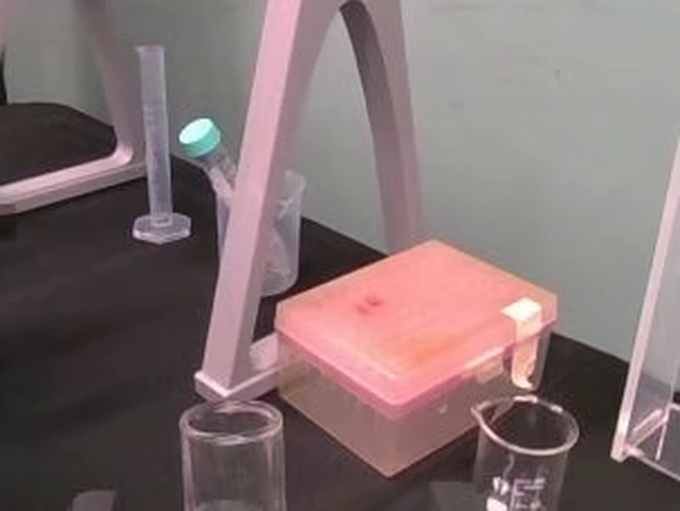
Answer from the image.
> How far away from the viewer does the point at (458, 59) sit, in centimeters? Just the number.
83.5
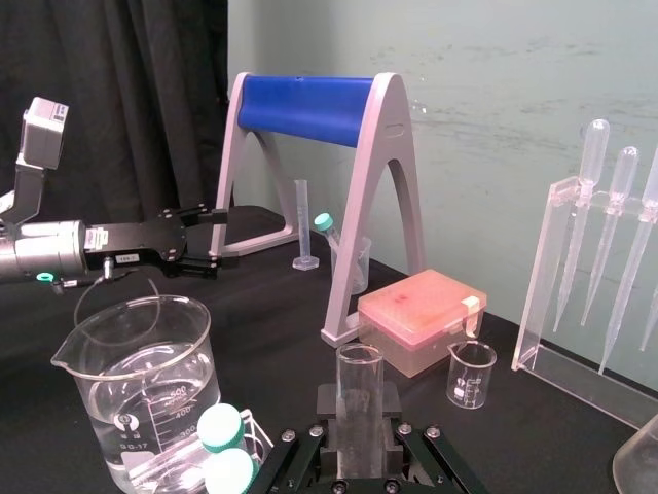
> How far away from the viewer does the test tube at pixel (361, 396) sit, in centimeters? Just the number.
14.7
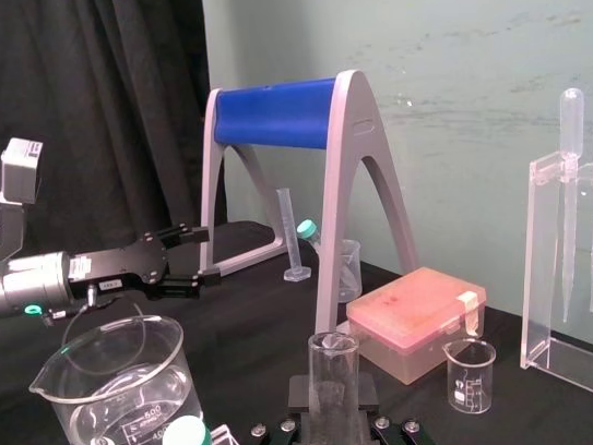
> How far away from the viewer does the test tube at pixel (334, 370) sit, in centimeters? Just the number.
14.5
